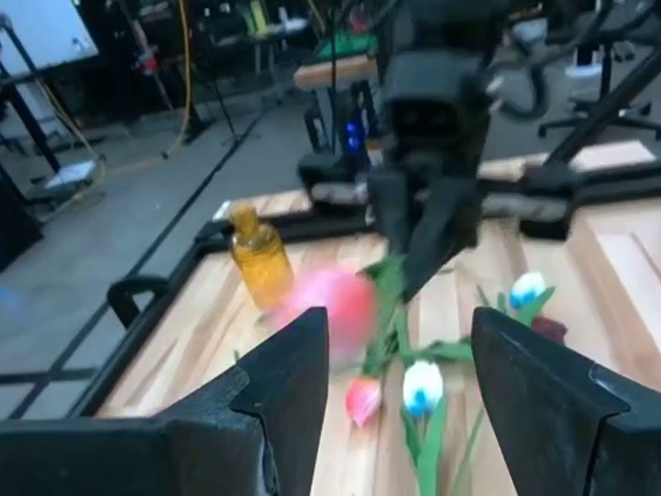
> Tell me how far it is between the spot at pixel <390, 389> and the spot at pixel <156, 175>. I need it in metres.
Just about 3.95 metres.
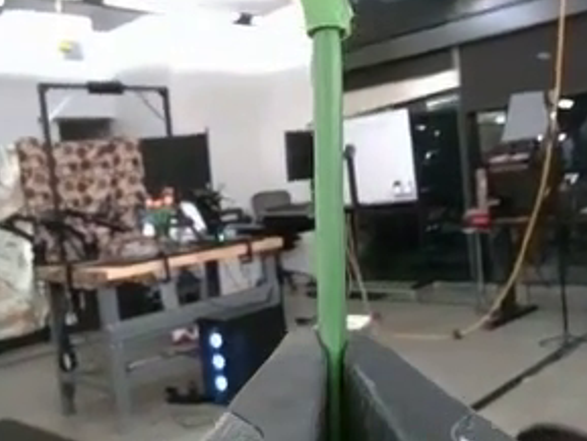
> Tell me how far it is between the spot at pixel <466, 334> and the spot at pixel <261, 118>. I need it in metres.
Just about 2.41 metres.
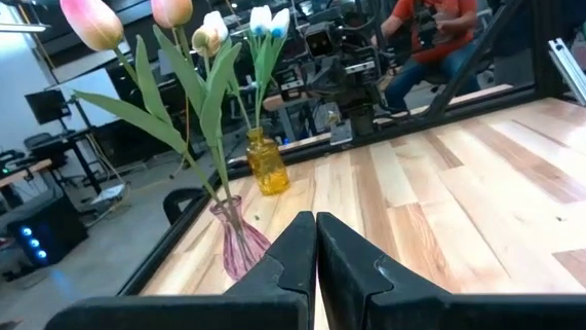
> Tell me how far it is between the spot at pixel <547, 100> and the spot at pixel <256, 37>. I need it in metres.
Just about 0.58 metres.
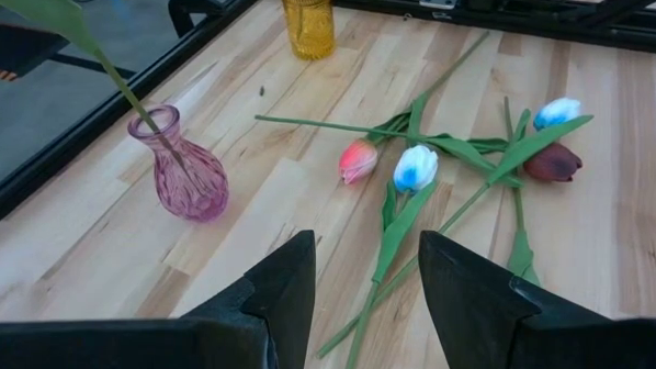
> Tell me how far it is between the spot at pixel <29, 224> and the spot at pixel <425, 167>. I need it in metres.
Just about 0.39 metres.
